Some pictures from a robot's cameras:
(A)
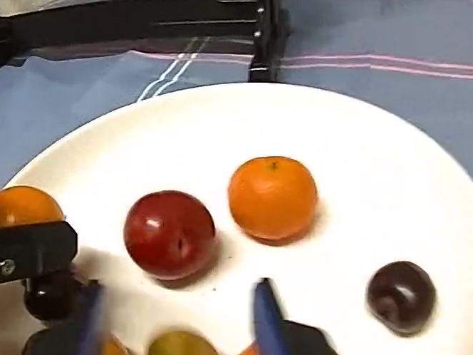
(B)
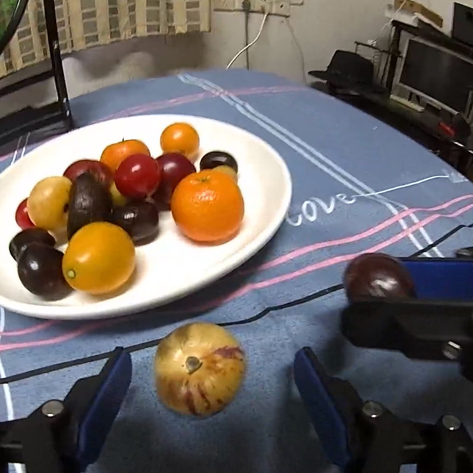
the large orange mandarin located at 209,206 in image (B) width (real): 43 millimeters
